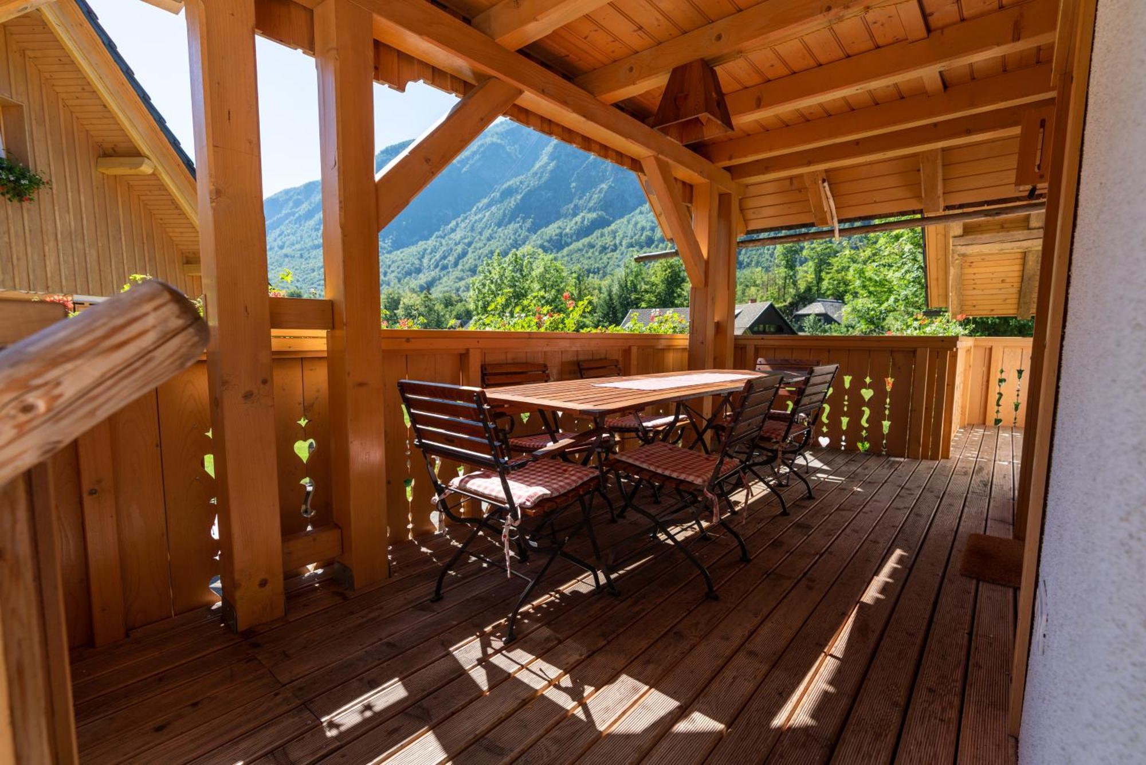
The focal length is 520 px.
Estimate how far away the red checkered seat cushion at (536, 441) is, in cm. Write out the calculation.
Opposite edges: (510, 446), (572, 438)
Real size ≈ 36.1 cm
Apparent size = √((572 - 510)² + (446 - 438)²) = 63 px
Depth = focal length × real size / apparent size = 520 × 36.1 / 63 = 298.0 cm
